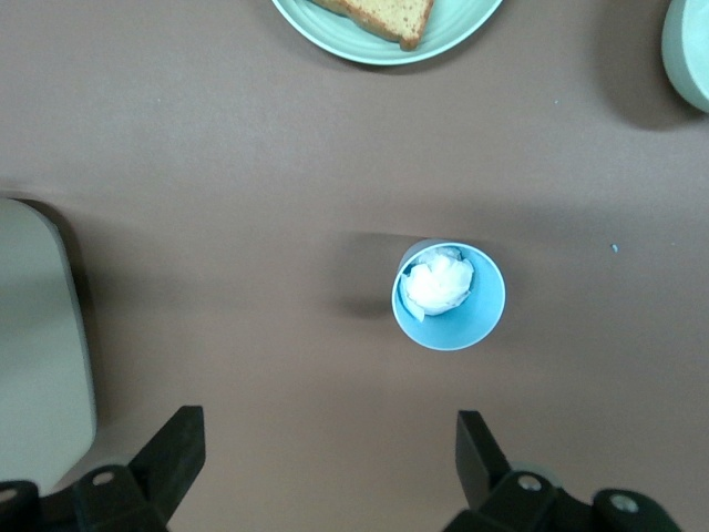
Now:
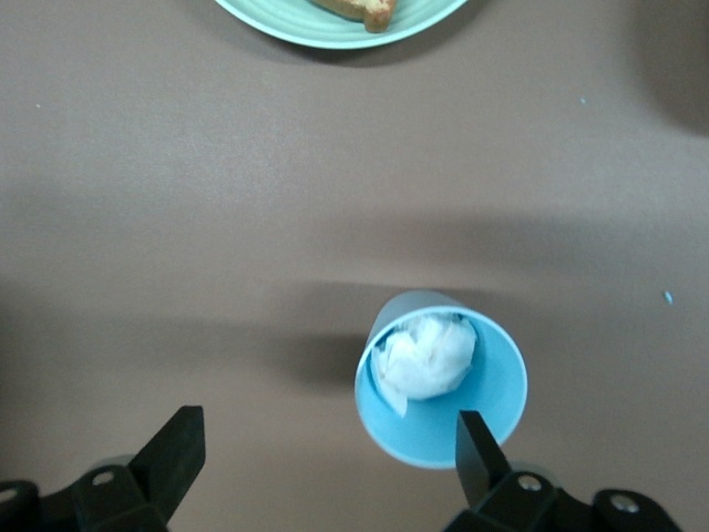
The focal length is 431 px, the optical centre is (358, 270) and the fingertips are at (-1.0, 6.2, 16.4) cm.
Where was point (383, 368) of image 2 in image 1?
[408, 288]
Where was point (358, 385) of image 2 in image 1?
[392, 299]
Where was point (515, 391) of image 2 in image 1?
[497, 306]
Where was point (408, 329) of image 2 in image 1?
[426, 263]
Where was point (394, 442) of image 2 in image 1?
[417, 337]
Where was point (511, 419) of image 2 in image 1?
[491, 324]
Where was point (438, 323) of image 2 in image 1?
[447, 259]
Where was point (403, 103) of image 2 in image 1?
[426, 103]
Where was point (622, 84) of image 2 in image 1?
[585, 90]
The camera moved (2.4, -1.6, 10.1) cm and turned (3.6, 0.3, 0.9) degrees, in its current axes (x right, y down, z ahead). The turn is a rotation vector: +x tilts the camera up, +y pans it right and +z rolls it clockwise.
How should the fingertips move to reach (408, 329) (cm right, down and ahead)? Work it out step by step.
In image 1: (426, 263)
Lens distortion: small
Corrected for the turn = (426, 263) rotated by (-3.6, -0.3, -0.9) degrees = (424, 289)
Disparity in y = 289 - 329 = -40 px
Pixels from centre = 289 - 270 = 19 px
Depth = (focal length * move down - pixels from centre * move ahead) / disparity = (431 * (-1.6) - 19 * 10.1) / (-40) = (-689.6 - 191.9) / (-40) = -881.5 / (-40) = 22.0 cm
Right of the camera = (x - centre x) * depth / focal length = (408 - 358) * 22.0 / 431 = 2.6 cm
Down from the camera = (y - centre y) * depth / focal length = (329 - 270) * 22.0 / 431 = 3.0 cm
Offset = (right, down, depth) - fingertips = (2.6, 3.0, 22.0) - (-1.0, 6.2, 16.4) = (3.6, -3.2, 5.6) cm
If I closed now, would that point be between the fingertips? no
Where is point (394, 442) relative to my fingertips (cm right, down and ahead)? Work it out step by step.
In image 1: (417, 337)
Lens distortion: small
Corrected for the turn = (417, 337) rotated by (-3.6, -0.3, -0.9) degrees = (417, 364)
Disparity in y = 364 - 442 = -78 px
Pixels from centre = 364 - 270 = 94 px
Depth = (focal length * move down - pixels from centre * move ahead) / disparity = (431 * (-1.6) - 94 * 10.1) / (-78) = (-689.6 - 949.4) / (-78) = -1639 / (-78) = 21.0 cm
Right of the camera = (x - centre x) * depth / focal length = (394 - 358) * 21.0 / 431 = 1.8 cm
Down from the camera = (y - centre y) * depth / focal length = (442 - 270) * 21.0 / 431 = 8.4 cm
Offset = (right, down, depth) - fingertips = (1.8, 8.4, 21.0) - (-1.0, 6.2, 16.4) = (2.8, 2.2, 4.6) cm
If I closed now, would that point be between the fingertips? no
